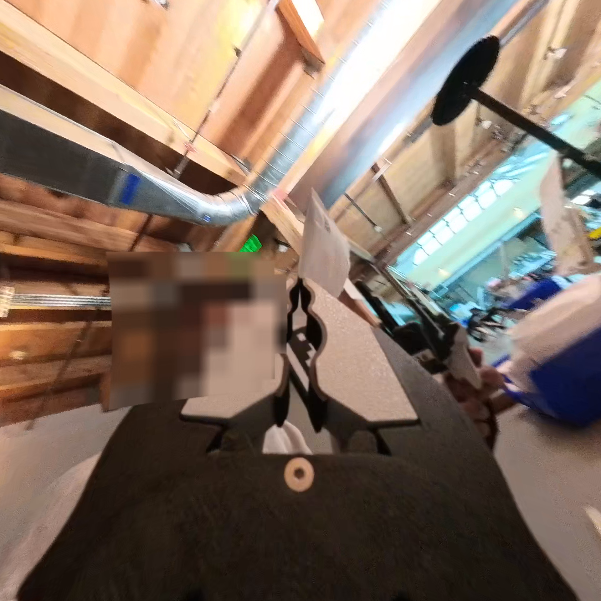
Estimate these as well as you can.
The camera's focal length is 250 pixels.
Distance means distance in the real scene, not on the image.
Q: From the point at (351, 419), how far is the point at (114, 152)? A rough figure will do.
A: 2.00 m
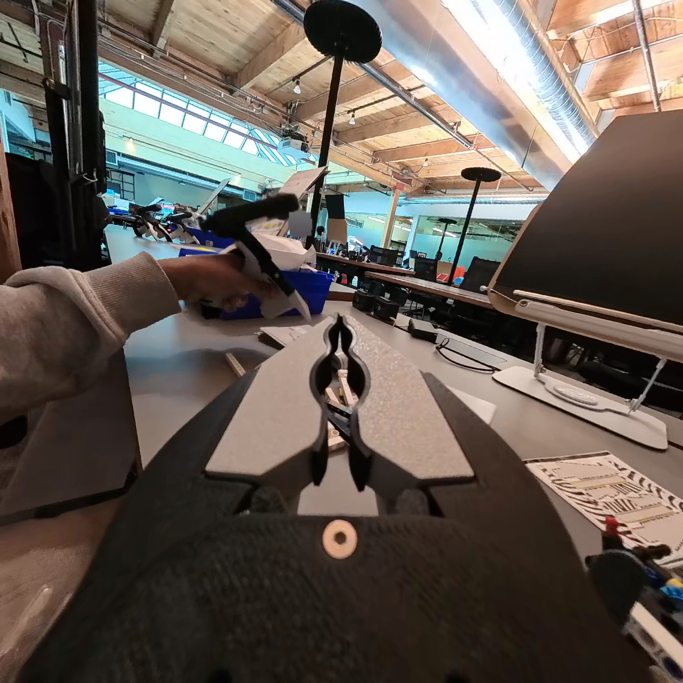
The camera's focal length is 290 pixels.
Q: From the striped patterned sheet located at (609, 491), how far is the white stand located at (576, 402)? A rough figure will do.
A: 0.23 m
